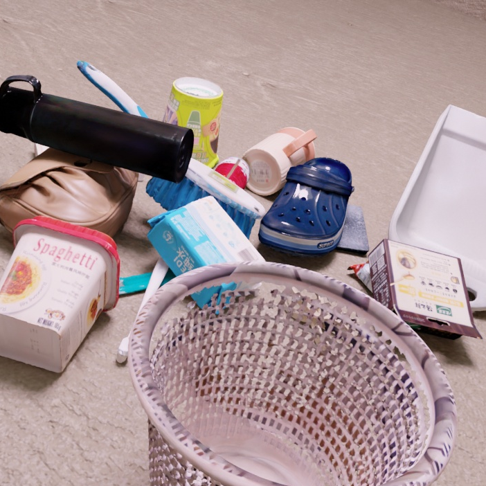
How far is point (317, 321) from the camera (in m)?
0.740
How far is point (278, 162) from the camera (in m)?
0.960
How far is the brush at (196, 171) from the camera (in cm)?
83.4
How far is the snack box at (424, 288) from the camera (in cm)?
78.1
